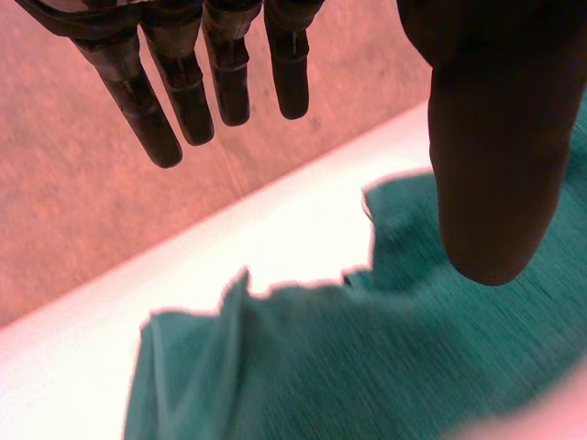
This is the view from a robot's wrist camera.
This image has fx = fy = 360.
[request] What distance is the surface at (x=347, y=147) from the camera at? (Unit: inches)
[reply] 30.7
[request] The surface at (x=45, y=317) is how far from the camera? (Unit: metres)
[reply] 0.567
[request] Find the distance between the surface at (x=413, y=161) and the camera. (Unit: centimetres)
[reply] 60.9
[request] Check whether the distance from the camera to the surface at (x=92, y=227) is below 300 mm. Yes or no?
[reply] No.
